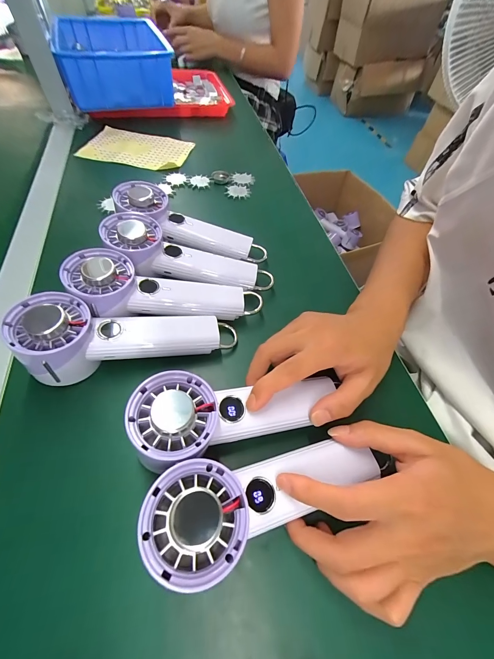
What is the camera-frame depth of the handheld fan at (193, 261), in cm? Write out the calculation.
Opposite edges: (103, 219), (265, 291)
Actual size parallel to the image plane ≈ 20.8 cm
Apparent size = √((265 - 103)² + (291 - 219)²) = 177 px
Focal length ≈ 280 px
Depth = focal length · actual size / apparent size = 280 · 20.8 / 177 = 32.9 cm
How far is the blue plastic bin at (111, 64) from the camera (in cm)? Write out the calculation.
Opposite edges: (53, 56), (173, 56)
Actual size parallel to the image plane ≈ 24.5 cm
Apparent size = 173 - 53 = 120 px
Depth = focal length · actual size / apparent size = 280 · 24.5 / 120 = 57.2 cm
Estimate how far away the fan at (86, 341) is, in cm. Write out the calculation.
Opposite edges: (2, 338), (236, 338)
Actual size parallel to the image plane ≈ 22.5 cm
Apparent size = 236 - 2 = 234 px
Depth = focal length · actual size / apparent size = 280 · 22.5 / 234 = 26.9 cm
